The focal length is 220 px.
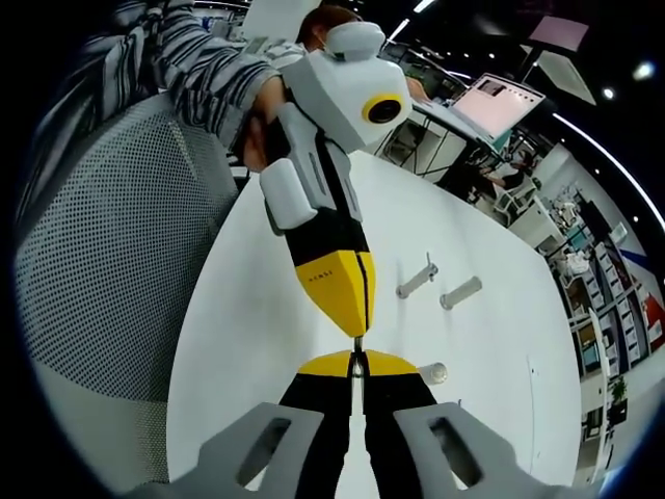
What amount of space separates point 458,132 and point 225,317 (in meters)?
0.59

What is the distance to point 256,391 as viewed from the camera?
0.15 metres

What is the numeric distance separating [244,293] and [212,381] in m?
0.09

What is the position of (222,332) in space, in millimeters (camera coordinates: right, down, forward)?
(-111, 70, 166)

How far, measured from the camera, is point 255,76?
10.1 cm

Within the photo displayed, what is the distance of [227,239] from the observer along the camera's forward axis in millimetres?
219

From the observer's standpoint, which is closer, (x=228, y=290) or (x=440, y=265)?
(x=228, y=290)

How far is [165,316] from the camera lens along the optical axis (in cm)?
15.7

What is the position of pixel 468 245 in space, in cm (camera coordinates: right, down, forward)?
(26.1, -1.8, 42.1)

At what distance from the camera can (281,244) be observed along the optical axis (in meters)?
0.24

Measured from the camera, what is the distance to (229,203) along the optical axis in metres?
0.26

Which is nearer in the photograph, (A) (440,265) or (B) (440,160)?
(A) (440,265)

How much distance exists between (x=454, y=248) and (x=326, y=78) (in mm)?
380

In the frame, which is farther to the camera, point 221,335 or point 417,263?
point 417,263

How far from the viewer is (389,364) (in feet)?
0.30

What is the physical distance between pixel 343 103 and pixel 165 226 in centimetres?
19.1

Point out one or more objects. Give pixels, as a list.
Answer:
- small thin cotter pin [358, 346]

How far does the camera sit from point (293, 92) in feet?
0.31
